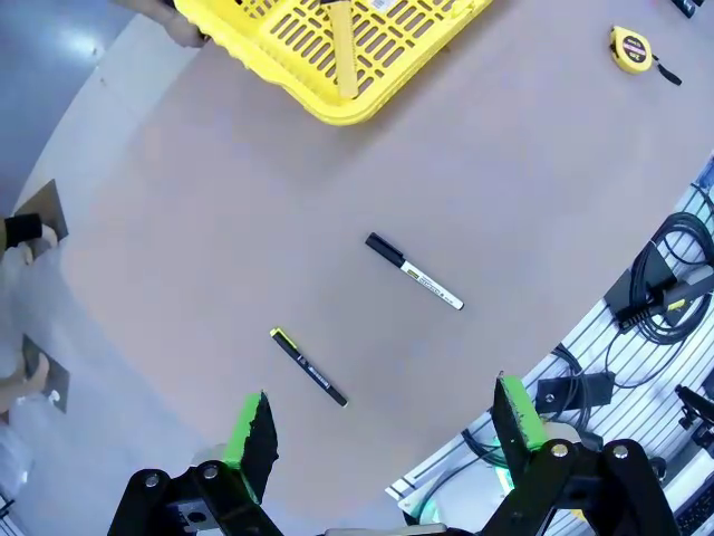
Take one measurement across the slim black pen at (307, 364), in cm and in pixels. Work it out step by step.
Actual size ≈ 13.4 cm
Endpoints: (273, 329), (346, 403)
Size in the image = √((346 - 273)² + (403 - 329)²) = 104 px
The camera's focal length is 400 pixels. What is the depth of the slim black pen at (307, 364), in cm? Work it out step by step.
Depth = focal length × actual size / size in the image = 400 × 13.4 / 104 = 51.5 cm
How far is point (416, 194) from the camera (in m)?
0.457
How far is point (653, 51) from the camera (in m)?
0.392
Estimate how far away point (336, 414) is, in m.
0.515
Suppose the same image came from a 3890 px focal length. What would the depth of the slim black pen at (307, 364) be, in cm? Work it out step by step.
Depth = focal length × actual size / size in the image = 3890 × 13.4 / 104 = 501.2 cm
